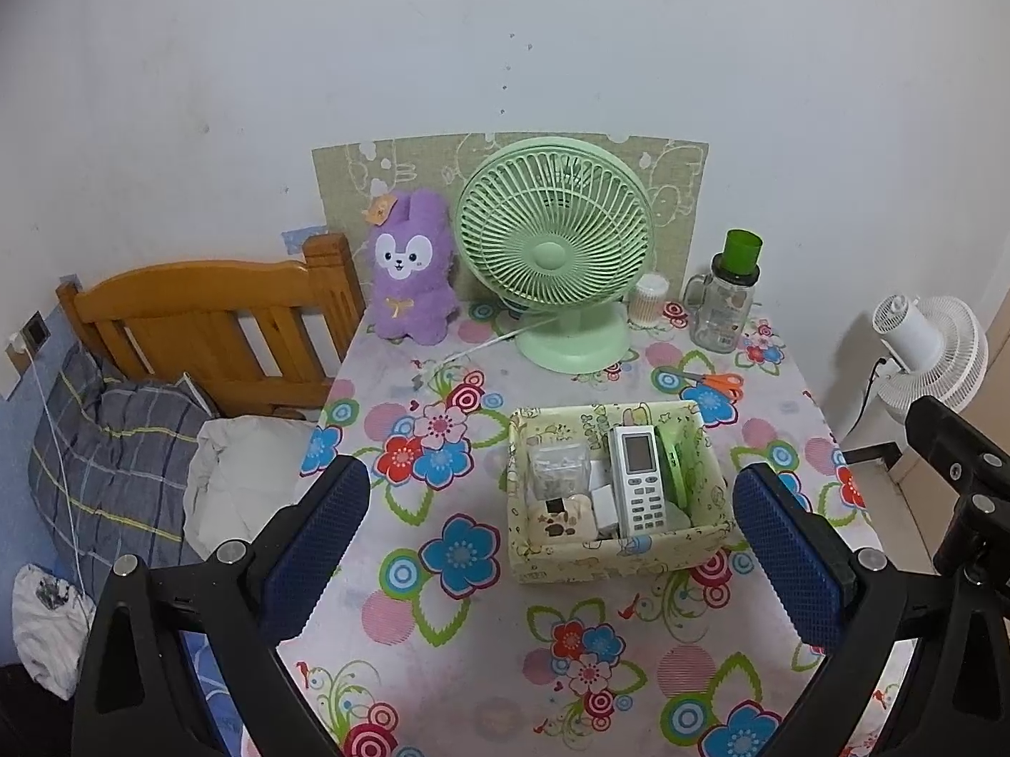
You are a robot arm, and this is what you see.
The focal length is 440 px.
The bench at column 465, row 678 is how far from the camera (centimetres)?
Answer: about 30.5 centimetres
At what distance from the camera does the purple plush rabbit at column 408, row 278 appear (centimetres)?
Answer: about 59.8 centimetres
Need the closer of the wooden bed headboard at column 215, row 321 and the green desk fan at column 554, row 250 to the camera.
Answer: the green desk fan
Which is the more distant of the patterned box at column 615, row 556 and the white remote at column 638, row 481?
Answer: the white remote
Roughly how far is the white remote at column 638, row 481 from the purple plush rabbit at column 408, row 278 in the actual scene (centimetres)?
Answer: about 41.2 centimetres
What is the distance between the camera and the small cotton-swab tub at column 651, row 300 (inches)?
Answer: about 26.0 inches
